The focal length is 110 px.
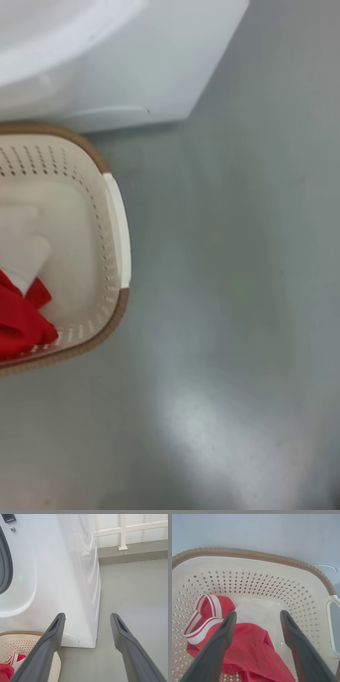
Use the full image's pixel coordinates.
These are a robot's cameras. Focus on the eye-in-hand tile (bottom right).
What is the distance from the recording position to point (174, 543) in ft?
0.515

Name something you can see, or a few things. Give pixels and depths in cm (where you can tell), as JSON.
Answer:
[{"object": "basket", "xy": [248, 552], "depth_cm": 17.6}, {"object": "clothes", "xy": [248, 646]}]

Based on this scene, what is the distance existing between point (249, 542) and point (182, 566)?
10.4cm

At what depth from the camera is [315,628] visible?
0.201 metres

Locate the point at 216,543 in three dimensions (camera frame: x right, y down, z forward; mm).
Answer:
(-56, -77, 159)

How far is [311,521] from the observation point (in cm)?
12.4

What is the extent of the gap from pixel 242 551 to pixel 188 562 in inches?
3.32

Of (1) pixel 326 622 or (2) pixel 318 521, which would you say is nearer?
(2) pixel 318 521

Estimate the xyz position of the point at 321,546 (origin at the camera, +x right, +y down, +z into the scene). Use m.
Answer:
(0.098, -0.077, 0.164)

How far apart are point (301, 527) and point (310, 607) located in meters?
0.138

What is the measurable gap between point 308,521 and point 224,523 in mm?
96

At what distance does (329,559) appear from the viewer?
20.0 cm

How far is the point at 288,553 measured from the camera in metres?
0.181

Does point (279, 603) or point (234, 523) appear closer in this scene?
point (234, 523)

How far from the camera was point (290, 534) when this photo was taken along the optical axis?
144 millimetres

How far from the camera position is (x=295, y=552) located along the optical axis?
0.583 ft

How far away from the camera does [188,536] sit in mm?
145
